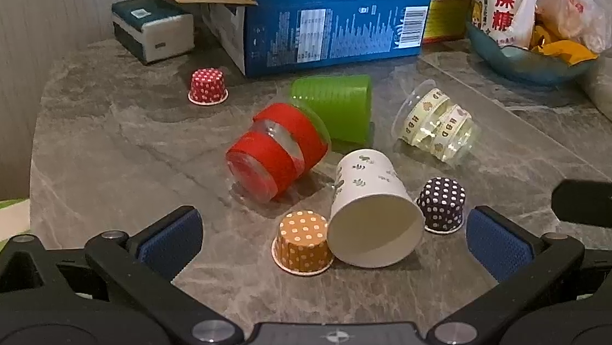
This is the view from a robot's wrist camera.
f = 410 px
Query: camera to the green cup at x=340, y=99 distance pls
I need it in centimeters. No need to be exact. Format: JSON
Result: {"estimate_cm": 40}
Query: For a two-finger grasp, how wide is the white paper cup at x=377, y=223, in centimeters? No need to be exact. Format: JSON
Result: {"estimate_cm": 6}
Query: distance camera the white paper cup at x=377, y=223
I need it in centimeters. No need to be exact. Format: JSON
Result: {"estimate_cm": 28}
